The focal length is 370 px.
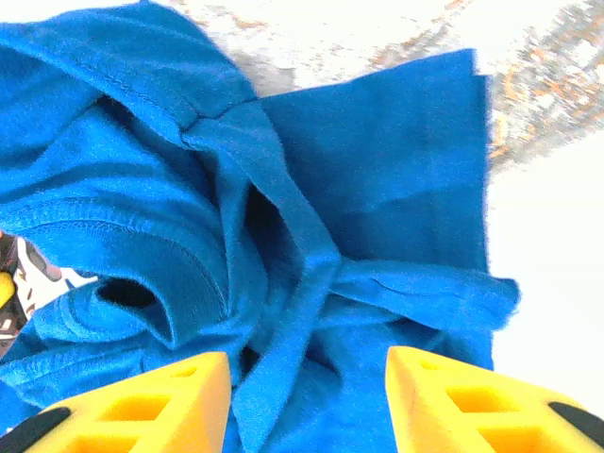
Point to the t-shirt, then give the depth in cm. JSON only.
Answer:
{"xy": [377, 160], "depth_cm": 16.2}

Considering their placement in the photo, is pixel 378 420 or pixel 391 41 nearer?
pixel 391 41

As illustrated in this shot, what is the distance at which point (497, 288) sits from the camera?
0.414 feet

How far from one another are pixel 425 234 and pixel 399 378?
0.09 metres

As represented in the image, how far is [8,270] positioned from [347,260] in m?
0.22

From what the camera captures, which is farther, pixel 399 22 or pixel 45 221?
pixel 399 22

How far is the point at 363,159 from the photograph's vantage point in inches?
6.48

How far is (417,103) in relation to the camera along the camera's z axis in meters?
0.16

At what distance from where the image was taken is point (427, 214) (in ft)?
0.53

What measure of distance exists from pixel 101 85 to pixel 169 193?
3.9 centimetres

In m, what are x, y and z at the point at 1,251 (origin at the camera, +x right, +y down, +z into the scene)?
(-0.186, 0.015, 0.225)

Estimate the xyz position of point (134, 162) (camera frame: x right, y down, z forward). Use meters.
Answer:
(-0.058, -0.022, 0.126)

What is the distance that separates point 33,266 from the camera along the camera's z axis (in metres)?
0.22

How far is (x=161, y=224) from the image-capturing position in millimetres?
125

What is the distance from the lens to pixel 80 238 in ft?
0.41

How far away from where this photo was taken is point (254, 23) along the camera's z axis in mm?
171

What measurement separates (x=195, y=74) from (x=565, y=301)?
170mm
